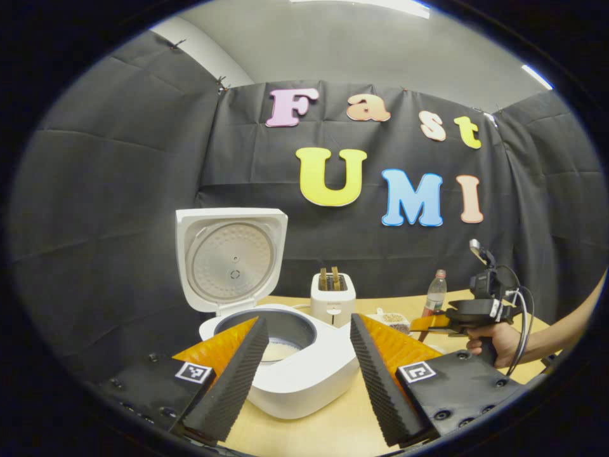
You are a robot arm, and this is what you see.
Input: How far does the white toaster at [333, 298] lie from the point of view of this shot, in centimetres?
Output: 52
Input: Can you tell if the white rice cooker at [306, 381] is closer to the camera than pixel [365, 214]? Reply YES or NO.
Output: YES.
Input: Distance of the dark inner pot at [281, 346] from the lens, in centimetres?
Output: 45
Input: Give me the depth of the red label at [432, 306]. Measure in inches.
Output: 20
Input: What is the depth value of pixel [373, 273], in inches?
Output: 36
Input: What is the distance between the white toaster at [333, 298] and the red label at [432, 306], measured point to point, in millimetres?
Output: 330
